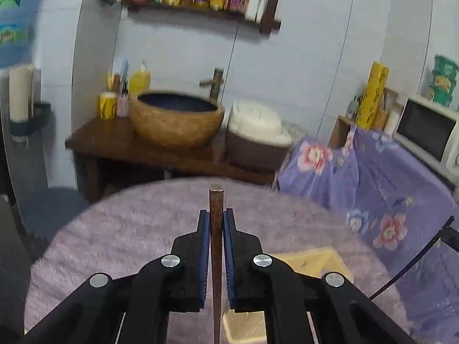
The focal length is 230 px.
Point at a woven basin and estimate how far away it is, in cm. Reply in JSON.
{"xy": [175, 120], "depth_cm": 75.5}
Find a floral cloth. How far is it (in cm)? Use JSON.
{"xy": [386, 179], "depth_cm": 78.5}
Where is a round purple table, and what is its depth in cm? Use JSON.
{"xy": [125, 228], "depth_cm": 44.6}
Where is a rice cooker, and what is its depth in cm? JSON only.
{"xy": [257, 134], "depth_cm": 73.1}
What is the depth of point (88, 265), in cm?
33.8
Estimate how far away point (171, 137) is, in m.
0.79
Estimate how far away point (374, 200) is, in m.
0.81
